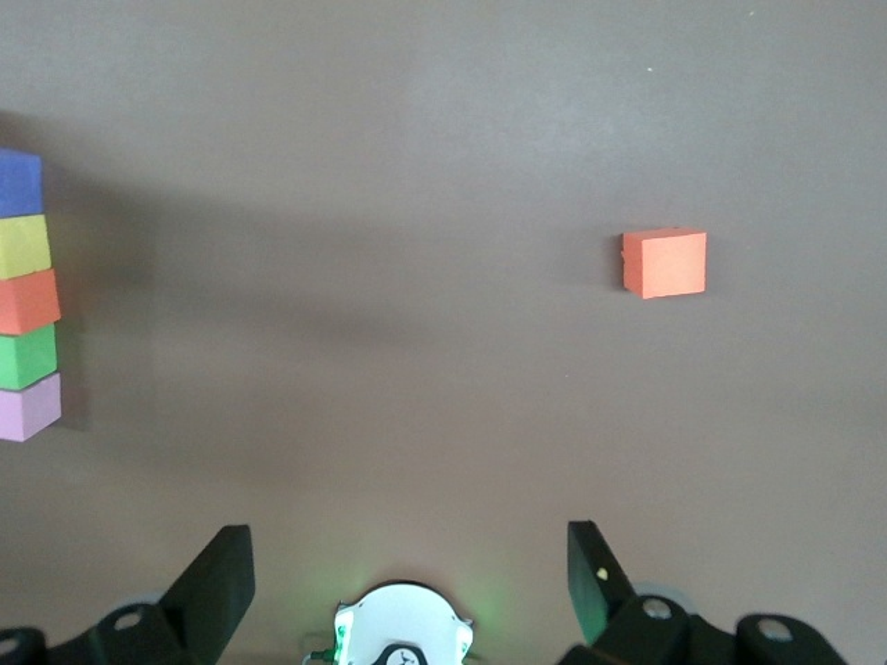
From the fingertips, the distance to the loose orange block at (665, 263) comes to 44.0 cm.
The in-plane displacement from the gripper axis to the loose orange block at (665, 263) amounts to 22.7 cm to the right and 8.7 cm up.
